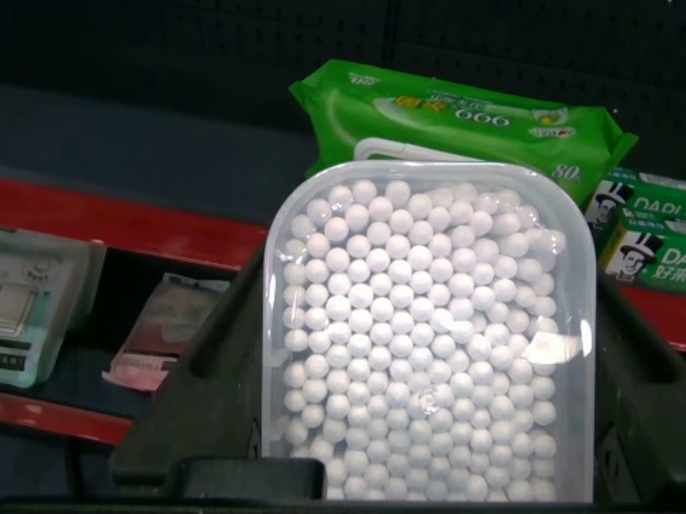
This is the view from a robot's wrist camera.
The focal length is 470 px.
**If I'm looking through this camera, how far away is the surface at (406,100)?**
29.8 centimeters

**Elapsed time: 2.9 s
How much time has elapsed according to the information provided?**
2.9 seconds

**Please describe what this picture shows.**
A clear plastic container packed with white-tipped swabs is seen between dark gripper fingers, in front of dark shelves with red edges that hold a green package, green boxes and other packaged goods.

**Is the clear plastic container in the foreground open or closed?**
It appears closed.

